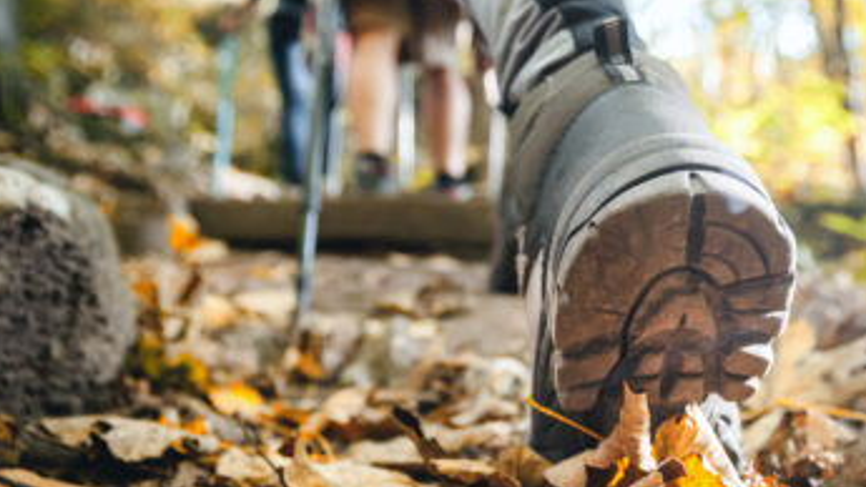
**Question:** How much distance separates the camera from the dark trousers at (292, 91)? Answer in a sentence.
**Answer:** I'd estimate 3.28 m.

